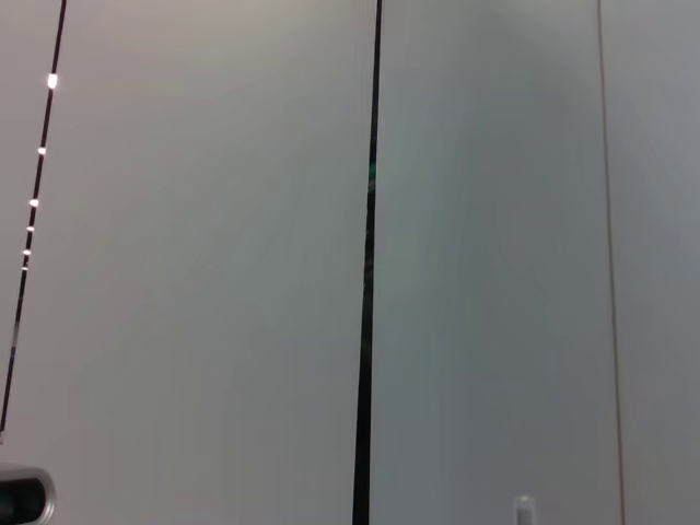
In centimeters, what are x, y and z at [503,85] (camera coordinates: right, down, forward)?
(14.5, -17.7, 66.2)

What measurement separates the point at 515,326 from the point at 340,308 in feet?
0.931

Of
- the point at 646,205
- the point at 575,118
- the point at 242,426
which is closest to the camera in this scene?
the point at 646,205

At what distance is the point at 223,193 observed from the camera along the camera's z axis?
2.541ft

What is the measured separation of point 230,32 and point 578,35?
0.407 m

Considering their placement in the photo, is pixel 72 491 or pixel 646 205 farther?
pixel 72 491

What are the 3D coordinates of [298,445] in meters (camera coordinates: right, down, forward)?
(-0.071, 0.216, 0.788)

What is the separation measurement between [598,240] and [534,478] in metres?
0.206

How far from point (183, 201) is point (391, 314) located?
0.901ft

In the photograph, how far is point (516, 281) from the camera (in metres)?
0.608

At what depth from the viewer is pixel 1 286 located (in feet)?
2.170

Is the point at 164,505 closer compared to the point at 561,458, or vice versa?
the point at 561,458

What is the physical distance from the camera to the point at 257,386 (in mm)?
772

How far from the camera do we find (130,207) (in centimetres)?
72.5

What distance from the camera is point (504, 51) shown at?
0.669 metres

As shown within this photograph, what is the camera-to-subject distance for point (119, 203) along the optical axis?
0.719 m

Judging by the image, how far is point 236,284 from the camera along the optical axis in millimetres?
773

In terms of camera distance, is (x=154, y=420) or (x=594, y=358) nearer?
(x=594, y=358)

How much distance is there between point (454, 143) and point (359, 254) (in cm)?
20.2

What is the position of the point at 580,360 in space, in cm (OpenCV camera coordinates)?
(17.7, 7.7, 53.0)

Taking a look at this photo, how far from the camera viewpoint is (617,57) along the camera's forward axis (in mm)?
546

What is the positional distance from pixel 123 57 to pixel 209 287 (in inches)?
10.59

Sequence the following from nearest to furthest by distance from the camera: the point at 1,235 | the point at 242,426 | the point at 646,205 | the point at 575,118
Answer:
the point at 646,205 < the point at 575,118 < the point at 1,235 < the point at 242,426
